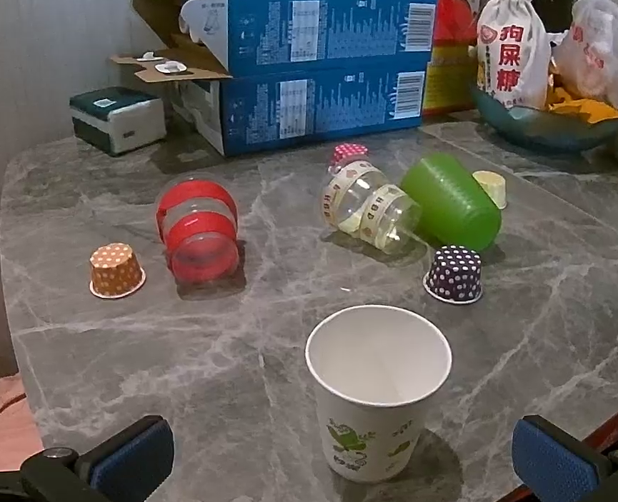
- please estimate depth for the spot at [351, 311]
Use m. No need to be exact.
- About 0.28m.
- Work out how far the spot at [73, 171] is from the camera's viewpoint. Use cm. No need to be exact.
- About 65cm.
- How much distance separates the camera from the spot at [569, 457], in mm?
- About 97mm.
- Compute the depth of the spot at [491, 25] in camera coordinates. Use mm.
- About 674mm.
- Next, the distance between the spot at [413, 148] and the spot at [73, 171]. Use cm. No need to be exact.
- About 45cm.
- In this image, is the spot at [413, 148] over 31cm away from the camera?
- Yes.
